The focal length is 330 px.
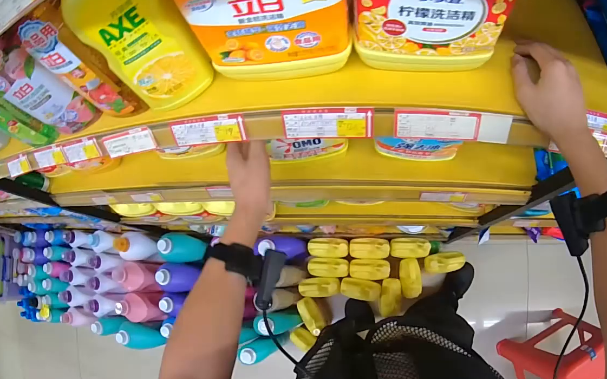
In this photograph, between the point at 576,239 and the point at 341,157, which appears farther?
the point at 341,157

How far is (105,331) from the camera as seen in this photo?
3.650 feet

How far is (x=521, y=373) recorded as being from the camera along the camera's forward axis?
94.5cm

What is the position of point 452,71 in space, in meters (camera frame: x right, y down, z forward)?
(0.152, -0.130, 0.312)

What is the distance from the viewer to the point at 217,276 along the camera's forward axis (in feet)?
1.16

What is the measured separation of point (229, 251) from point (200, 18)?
0.26 meters

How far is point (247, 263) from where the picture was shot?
400mm

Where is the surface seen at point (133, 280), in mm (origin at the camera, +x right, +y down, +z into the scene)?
(-705, 347, 1195)

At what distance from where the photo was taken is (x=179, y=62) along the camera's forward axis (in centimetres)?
31.4

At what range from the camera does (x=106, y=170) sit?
0.64 m

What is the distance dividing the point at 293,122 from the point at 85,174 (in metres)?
0.57

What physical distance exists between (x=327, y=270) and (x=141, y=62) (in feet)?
3.16

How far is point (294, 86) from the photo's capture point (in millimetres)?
345

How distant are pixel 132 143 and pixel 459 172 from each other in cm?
53.3

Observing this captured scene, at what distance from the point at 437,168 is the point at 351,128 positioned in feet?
0.98

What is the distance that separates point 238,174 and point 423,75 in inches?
9.99

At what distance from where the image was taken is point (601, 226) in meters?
0.21

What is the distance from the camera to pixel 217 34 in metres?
0.28

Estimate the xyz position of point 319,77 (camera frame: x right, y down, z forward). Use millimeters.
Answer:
(15, -119, 339)

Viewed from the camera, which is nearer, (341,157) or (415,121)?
(415,121)
